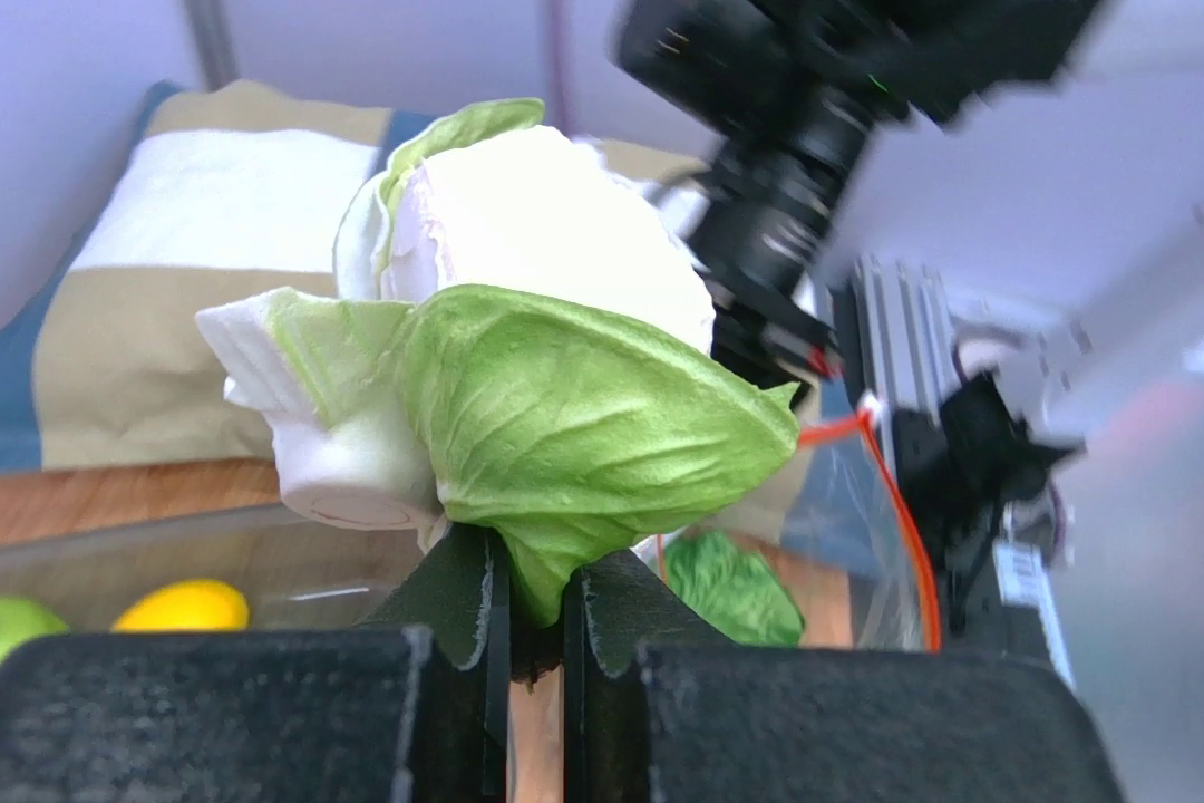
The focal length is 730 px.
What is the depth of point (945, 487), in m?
0.584
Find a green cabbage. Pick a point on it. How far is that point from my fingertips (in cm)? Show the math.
Where the fingertips would meet: at (542, 500), depth ≈ 14.9 cm
Green cabbage: at (727, 587), depth ≈ 44.6 cm
Ahead = object depth - fingertip depth = 44.6 - 14.9 = 29.7 cm
Right of the fingertips ≈ 11.2 cm
Down from the fingertips ≈ 9.1 cm
Total distance = sqrt(ahead^2 + right^2 + down^2) = sqrt(29.7^2 + 11.2^2 + 9.1^2) = 33.0 cm
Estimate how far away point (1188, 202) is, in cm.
69.3
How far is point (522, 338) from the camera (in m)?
0.089
